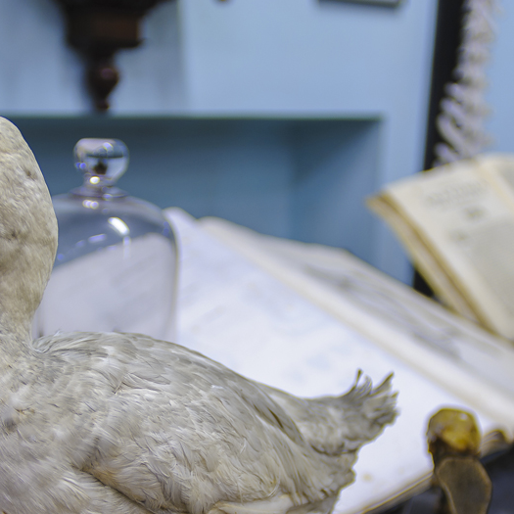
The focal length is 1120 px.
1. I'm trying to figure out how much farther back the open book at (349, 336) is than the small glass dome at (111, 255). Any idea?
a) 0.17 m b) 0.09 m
a
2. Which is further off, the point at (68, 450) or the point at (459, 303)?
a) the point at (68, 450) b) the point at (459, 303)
b
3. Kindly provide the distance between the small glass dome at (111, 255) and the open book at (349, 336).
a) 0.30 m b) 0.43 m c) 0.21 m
a
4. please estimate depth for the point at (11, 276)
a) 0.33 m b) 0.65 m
b
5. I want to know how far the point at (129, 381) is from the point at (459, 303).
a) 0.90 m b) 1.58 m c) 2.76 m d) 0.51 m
a
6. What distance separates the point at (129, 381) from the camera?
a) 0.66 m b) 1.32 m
a
